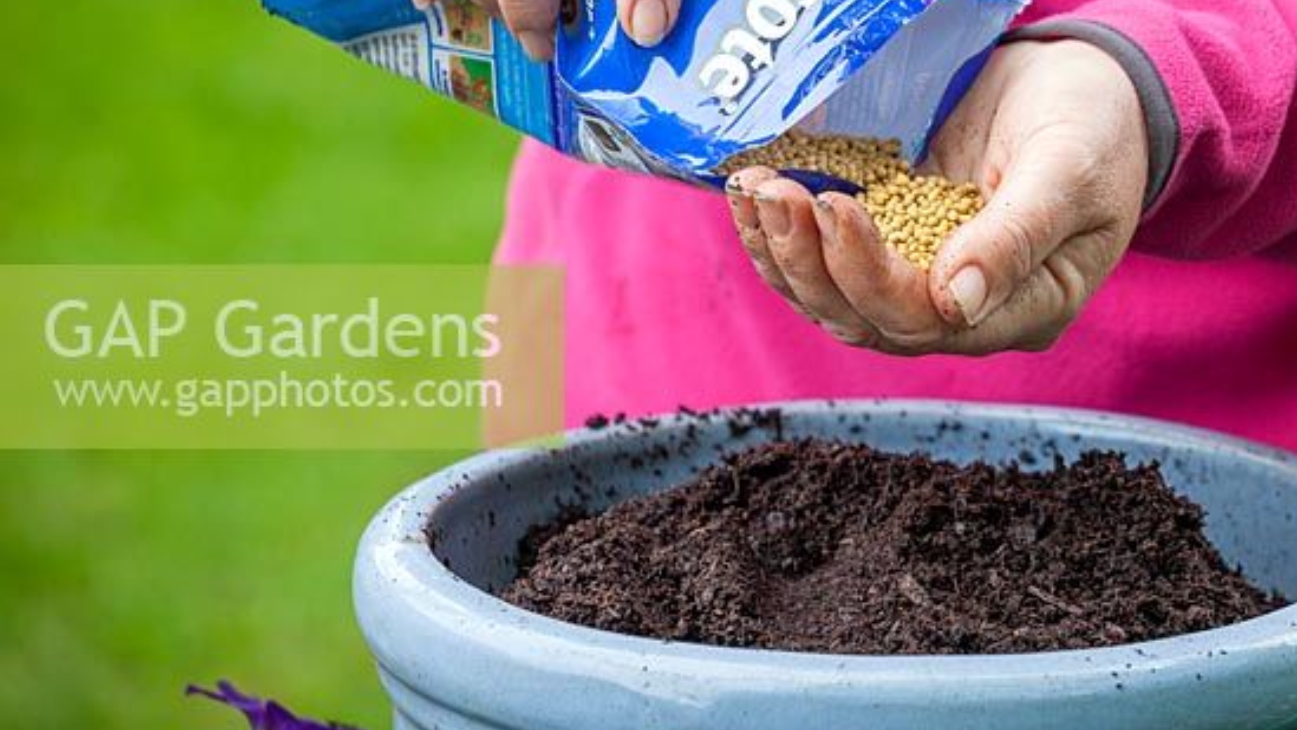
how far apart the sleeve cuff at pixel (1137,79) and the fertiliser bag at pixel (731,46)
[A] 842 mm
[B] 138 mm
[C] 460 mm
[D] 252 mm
B
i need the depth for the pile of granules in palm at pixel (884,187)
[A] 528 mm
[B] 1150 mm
B
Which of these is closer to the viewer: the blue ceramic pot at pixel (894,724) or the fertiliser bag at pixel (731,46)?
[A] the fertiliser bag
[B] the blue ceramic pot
B
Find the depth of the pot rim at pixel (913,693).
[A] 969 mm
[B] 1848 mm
A
